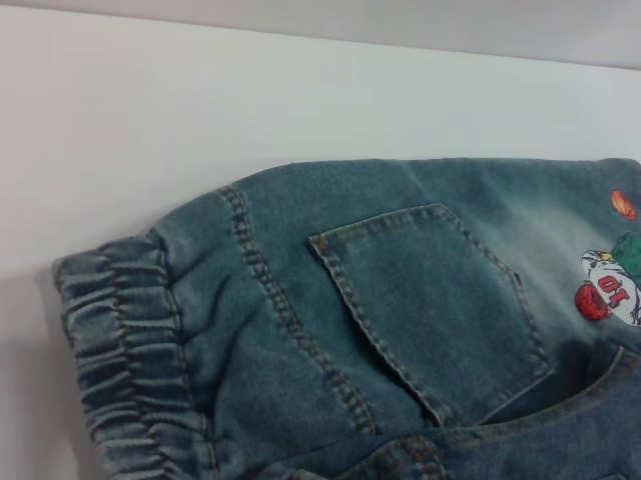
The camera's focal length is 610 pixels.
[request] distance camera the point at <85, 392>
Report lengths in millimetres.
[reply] 222
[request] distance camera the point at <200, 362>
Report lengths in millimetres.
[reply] 245
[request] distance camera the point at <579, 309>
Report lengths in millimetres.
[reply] 392
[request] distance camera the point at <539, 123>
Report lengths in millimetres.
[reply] 510
